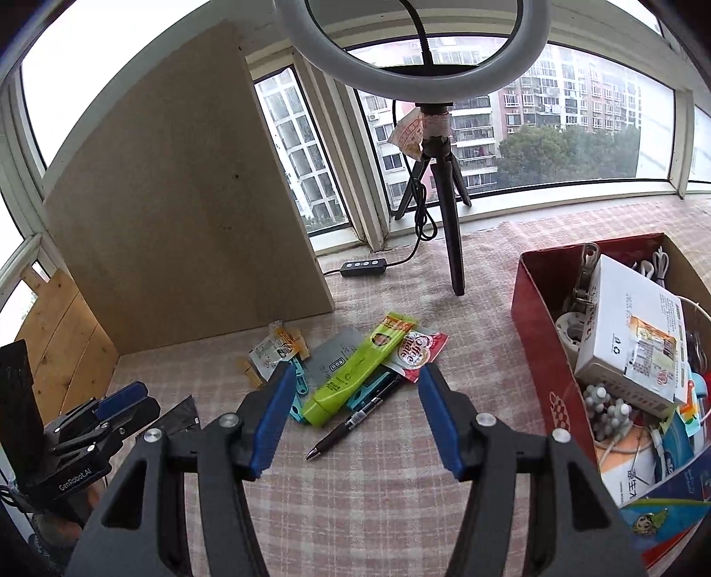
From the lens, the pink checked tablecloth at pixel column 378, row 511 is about 18.2 centimetres away.
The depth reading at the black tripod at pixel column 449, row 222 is 29.0 centimetres.
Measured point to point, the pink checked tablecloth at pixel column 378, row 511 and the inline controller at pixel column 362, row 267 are 30.5 centimetres apart.
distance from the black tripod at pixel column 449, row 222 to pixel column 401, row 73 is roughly 17.1 centimetres
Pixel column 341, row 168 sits 35.1 centimetres from the camera.
